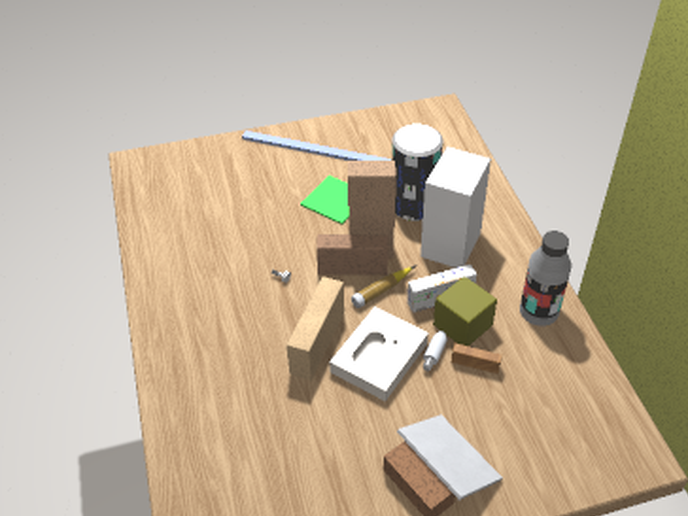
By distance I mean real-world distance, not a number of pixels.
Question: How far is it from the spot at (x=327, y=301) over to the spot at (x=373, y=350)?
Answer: 0.080 m

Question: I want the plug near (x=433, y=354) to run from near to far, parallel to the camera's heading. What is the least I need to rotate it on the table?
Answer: 26°

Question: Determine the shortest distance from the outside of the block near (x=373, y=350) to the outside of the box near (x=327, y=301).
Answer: 0.016 m

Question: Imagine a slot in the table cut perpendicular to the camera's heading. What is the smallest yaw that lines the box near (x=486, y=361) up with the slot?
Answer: 19°

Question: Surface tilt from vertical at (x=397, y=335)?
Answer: 90°

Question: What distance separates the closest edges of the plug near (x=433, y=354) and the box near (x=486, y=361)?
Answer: 0.012 m

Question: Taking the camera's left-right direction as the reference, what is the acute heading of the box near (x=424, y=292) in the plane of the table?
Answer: 19°

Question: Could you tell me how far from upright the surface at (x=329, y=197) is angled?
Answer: 90°

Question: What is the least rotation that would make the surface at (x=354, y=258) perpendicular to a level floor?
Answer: 1°

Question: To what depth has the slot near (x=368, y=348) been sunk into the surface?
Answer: 0.012 m

